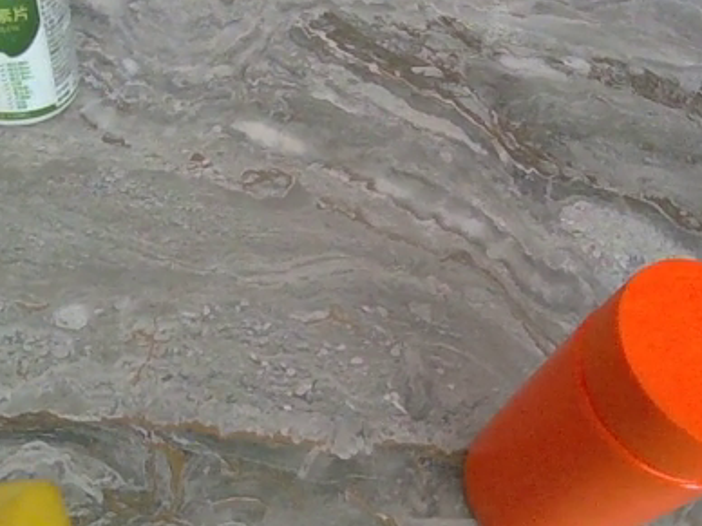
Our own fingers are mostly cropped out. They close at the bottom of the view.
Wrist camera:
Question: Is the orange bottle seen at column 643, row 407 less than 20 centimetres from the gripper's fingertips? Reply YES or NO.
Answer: YES

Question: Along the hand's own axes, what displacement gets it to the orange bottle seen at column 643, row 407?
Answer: 4.9 centimetres to the right; 2.4 centimetres down; 5.6 centimetres forward

